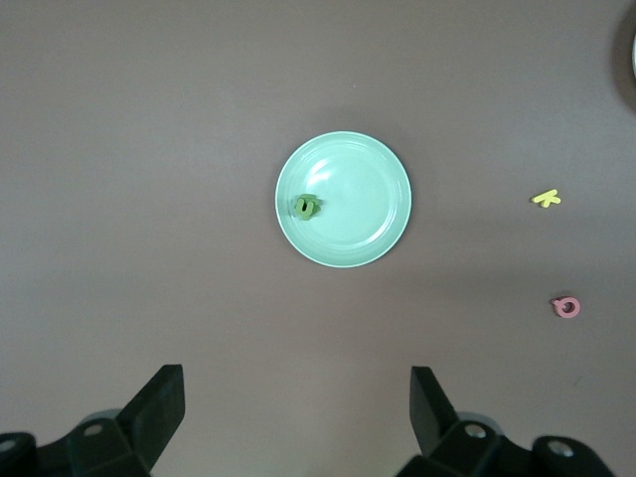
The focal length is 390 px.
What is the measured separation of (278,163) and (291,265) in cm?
16.1

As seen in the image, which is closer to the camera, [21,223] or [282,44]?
[282,44]

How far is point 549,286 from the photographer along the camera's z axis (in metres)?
0.579

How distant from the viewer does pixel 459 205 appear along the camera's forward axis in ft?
1.882

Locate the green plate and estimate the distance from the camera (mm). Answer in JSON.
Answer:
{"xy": [368, 189], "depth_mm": 580}

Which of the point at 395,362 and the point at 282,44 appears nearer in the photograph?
the point at 282,44

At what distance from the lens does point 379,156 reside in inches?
22.14

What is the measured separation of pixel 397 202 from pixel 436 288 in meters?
0.149

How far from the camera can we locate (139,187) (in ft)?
2.033

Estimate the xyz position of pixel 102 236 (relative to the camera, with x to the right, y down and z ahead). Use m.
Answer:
(-0.365, -0.011, 0.640)

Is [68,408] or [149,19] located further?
[68,408]

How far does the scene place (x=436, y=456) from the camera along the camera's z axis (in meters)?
0.092

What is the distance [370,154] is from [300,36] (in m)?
0.200

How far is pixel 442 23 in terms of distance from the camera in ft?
1.761

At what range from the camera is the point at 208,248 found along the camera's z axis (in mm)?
625

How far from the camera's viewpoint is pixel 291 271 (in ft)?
2.023

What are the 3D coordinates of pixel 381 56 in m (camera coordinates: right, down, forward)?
(0.086, -0.269, 0.552)

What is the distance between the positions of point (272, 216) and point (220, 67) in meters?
0.237
